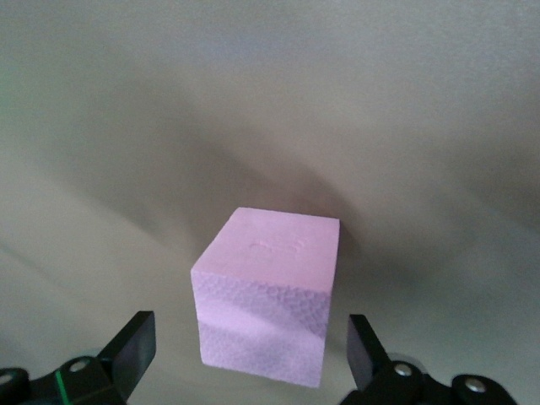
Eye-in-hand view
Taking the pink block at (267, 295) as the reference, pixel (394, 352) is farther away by 8 cm.
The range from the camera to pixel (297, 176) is 17 cm.
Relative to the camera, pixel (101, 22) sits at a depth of 16 cm.
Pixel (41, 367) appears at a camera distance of 33 cm.
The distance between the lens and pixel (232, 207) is 19 cm.
